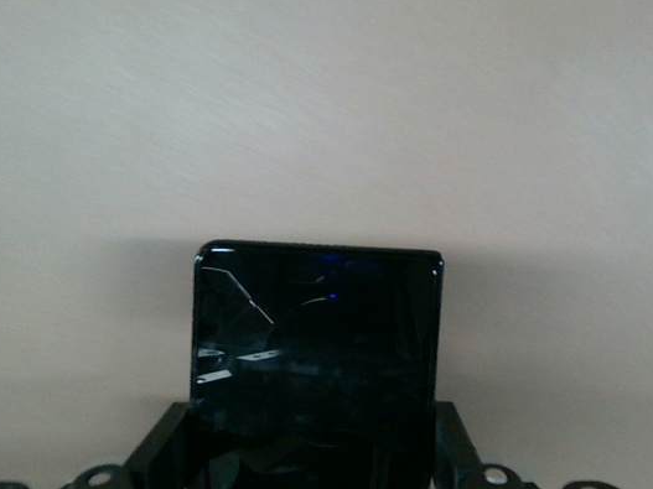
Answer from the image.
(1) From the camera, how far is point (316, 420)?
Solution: Its depth is about 133 mm.
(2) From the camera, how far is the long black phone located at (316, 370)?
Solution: Its depth is about 133 mm.
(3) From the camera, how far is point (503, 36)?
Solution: Its depth is about 177 mm.
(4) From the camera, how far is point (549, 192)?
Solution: Its depth is about 186 mm.
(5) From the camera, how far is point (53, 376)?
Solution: Its depth is about 186 mm.
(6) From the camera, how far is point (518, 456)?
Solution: Its depth is about 200 mm.
